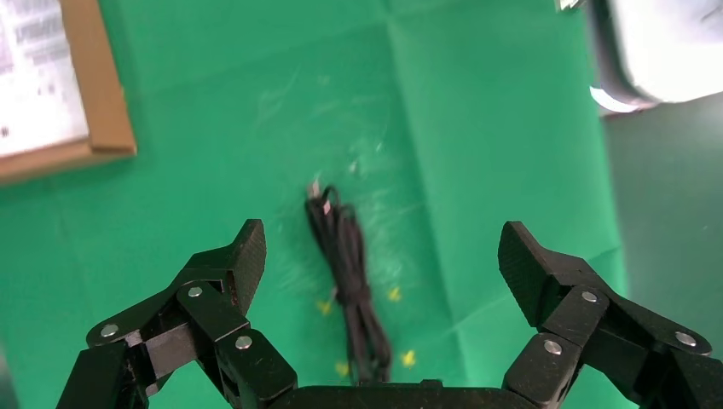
depth of the point at (92, 56)
Measure in mm.
304 mm
depth of the point at (165, 43)
Measure in mm.
316 mm
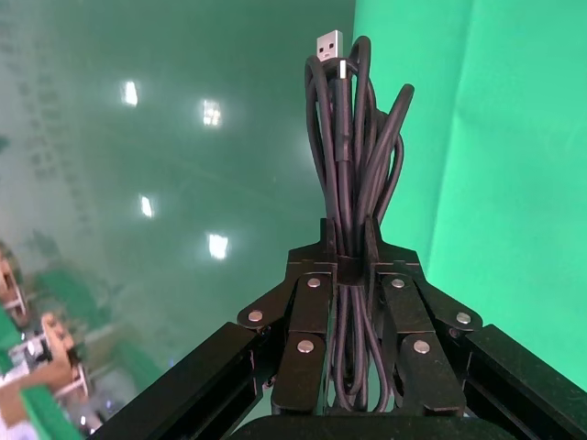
depth of the point at (174, 97)
Measure in mm.
610 mm
depth of the point at (181, 192)
Measure in mm.
686 mm
